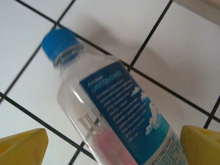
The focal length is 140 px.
Tool tip moves 0.03 meters along its heading. Still short of the blue cap at pixel (x=60, y=42) afterwards? Return a boolean.
Answer:
True
How far vertically does the plastic bottle at pixel (x=113, y=110) sit from the gripper's forward line, in the gripper's own frame, in meters? Round it.
Answer:
Up 0.02 meters.
Lining up with the blue cap at pixel (x=60, y=42) — what's the left/right and up/down move for the gripper, in meters? Round it.
Answer:
Left 0.05 meters, then up 0.05 meters.
Depth to the plastic bottle at pixel (x=113, y=110), please. Report lengths in meters. Round it.
Answer:
0.09 meters.
